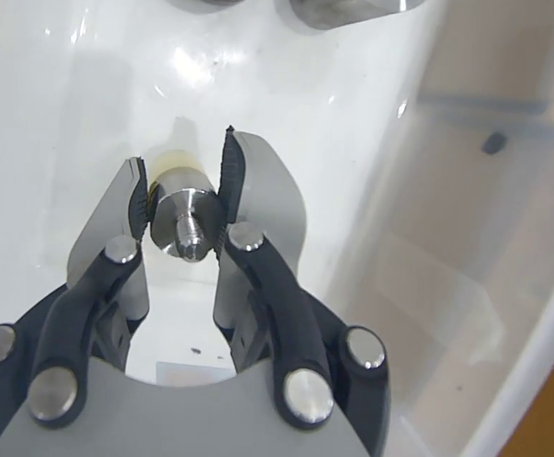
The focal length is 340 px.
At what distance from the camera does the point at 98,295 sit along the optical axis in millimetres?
74

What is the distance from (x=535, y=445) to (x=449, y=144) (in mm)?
294

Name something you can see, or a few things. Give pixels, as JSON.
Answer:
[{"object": "pale sticker", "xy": [190, 371]}, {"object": "clear bin", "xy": [435, 239]}]

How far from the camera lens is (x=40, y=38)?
116 mm

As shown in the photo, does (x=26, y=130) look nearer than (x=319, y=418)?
No

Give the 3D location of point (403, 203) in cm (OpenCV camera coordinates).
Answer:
(6.3, -1.3, 19.2)

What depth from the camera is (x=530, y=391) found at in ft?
0.463

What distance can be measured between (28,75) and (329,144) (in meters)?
0.153

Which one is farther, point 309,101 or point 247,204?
point 309,101

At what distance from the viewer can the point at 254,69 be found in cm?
15.7

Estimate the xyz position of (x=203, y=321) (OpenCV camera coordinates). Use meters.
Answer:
(-0.044, 0.055, 0.208)

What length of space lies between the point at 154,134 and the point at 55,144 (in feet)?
0.154

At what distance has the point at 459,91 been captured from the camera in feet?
0.548

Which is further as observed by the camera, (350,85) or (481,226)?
(350,85)

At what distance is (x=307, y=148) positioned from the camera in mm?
185

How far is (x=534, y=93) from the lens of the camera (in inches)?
5.43

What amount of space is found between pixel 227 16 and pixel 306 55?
0.144ft

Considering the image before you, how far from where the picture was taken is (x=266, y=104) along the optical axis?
0.547 feet
